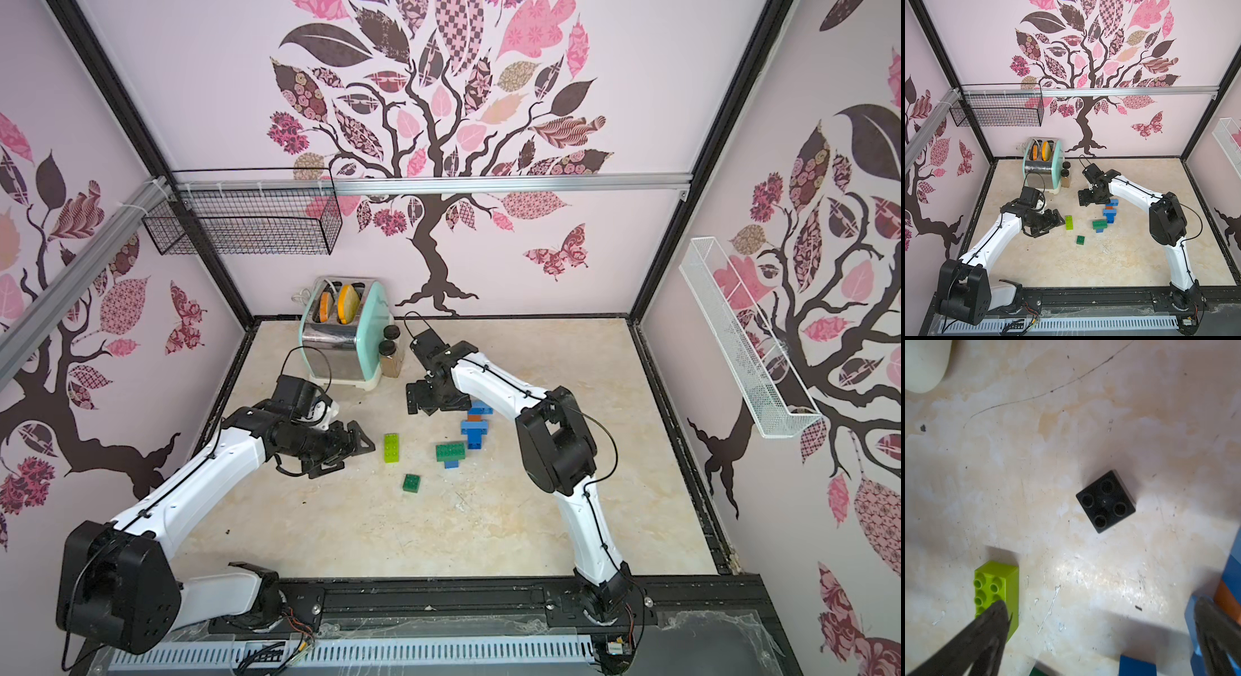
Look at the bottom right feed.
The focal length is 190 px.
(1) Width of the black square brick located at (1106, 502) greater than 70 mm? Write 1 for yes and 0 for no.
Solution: 0
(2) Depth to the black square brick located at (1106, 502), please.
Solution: approx. 5.2 in
